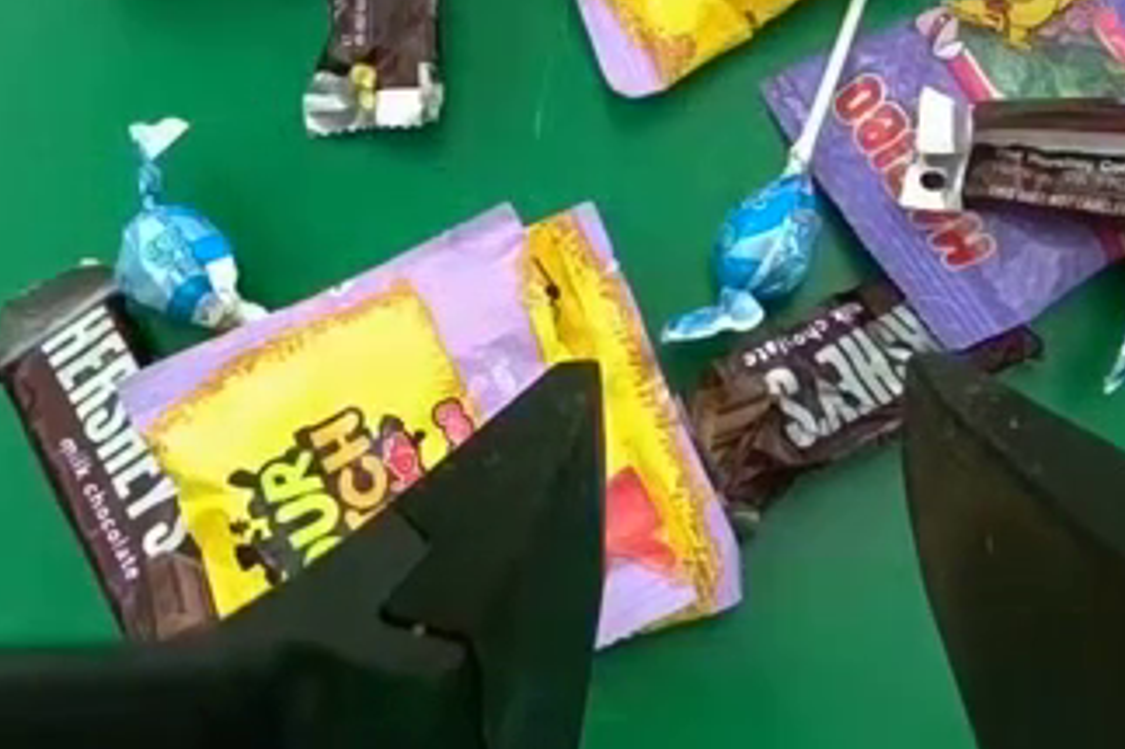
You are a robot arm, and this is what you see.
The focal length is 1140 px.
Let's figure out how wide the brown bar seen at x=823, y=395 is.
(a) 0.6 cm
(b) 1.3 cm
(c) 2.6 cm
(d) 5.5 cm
(c)
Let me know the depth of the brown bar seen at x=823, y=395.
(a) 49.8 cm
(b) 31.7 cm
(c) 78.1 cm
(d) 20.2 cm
(d)
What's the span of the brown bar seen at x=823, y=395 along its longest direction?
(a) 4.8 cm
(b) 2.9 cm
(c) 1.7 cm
(a)
